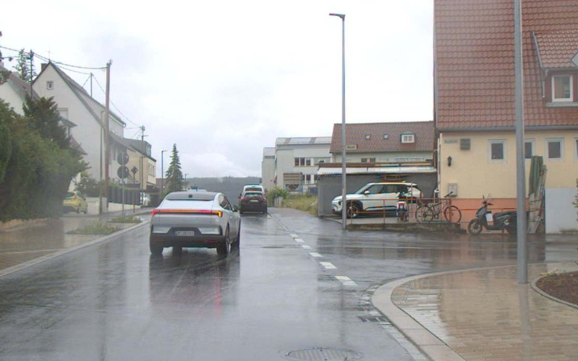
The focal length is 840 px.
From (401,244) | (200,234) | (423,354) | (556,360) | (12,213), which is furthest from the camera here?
(401,244)

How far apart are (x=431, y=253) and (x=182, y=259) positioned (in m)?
14.0

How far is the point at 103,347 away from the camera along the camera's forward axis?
8.29 meters

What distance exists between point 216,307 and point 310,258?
101 inches

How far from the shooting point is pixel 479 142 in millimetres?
32695

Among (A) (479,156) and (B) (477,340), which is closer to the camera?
(B) (477,340)

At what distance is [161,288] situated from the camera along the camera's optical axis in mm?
20238

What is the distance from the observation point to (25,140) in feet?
102

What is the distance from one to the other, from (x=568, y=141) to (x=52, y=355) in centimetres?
2725

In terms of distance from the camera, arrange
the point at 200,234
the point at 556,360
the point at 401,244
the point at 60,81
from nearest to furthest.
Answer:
the point at 556,360 → the point at 200,234 → the point at 401,244 → the point at 60,81

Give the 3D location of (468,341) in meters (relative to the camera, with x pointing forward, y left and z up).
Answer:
(8.58, -1.84, -1.57)

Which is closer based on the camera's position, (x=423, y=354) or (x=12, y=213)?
(x=423, y=354)

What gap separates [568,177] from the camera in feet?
104

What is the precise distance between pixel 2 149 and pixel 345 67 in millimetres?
13146

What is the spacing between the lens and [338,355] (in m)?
8.20

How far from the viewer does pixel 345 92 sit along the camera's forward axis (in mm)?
32596

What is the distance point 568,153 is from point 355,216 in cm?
1062

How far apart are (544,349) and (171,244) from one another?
13.6 meters

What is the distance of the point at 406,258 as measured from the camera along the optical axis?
34.0 m

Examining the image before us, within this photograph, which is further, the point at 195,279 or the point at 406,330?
the point at 195,279

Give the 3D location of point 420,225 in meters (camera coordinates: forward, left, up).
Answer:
(31.68, -4.98, -1.61)

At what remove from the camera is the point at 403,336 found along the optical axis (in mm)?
9057

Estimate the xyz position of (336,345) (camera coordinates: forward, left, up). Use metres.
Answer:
(8.50, -0.48, -1.60)
